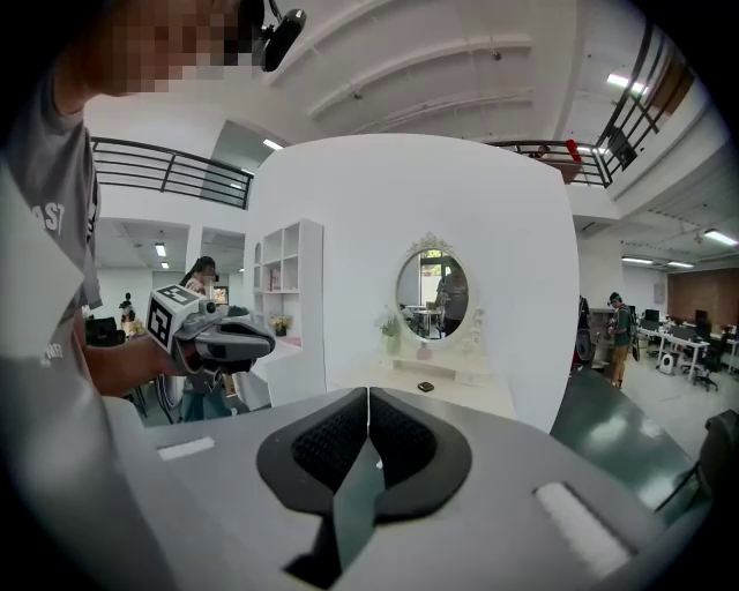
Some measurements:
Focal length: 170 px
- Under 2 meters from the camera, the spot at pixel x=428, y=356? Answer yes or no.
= Yes
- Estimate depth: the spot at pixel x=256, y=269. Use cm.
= 186.0
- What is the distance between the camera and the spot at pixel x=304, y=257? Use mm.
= 1447
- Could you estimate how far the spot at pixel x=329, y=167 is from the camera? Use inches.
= 60.4
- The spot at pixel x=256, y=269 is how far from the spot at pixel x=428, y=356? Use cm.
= 204.2
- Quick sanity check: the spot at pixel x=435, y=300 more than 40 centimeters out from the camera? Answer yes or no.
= Yes
